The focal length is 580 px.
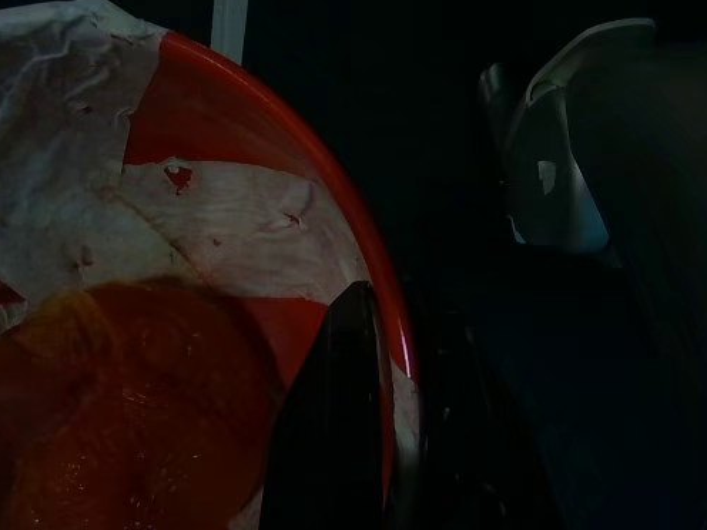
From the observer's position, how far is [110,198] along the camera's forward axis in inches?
5.52

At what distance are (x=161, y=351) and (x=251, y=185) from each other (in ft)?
0.16

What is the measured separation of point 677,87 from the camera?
0.17 meters

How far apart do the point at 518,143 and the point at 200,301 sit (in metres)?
0.26

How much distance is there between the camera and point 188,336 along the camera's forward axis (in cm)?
14.7

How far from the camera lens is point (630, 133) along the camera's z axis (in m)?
0.19

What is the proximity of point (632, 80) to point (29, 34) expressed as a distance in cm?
18.7

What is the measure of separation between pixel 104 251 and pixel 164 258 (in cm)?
1.5

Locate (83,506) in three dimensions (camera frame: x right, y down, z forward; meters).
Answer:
(-0.061, 0.054, 0.132)

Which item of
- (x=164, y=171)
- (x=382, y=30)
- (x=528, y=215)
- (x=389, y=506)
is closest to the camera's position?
(x=389, y=506)

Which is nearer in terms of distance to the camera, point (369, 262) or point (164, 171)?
point (369, 262)

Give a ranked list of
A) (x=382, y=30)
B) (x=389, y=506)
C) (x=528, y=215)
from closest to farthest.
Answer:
1. (x=389, y=506)
2. (x=528, y=215)
3. (x=382, y=30)

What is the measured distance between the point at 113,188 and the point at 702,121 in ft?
0.51

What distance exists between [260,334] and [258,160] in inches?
1.79

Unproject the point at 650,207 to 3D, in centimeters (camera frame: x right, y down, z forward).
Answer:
(9.0, -1.8, 17.4)

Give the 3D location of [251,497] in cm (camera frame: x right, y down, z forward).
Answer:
(-2.4, 5.6, 14.2)

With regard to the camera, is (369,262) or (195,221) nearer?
(369,262)

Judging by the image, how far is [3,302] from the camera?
0.480 feet

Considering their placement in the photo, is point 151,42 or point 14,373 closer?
point 151,42

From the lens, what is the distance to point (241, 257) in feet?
0.46

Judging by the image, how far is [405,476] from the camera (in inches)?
3.10

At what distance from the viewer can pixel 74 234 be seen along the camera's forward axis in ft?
0.47

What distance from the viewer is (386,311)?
0.09 meters
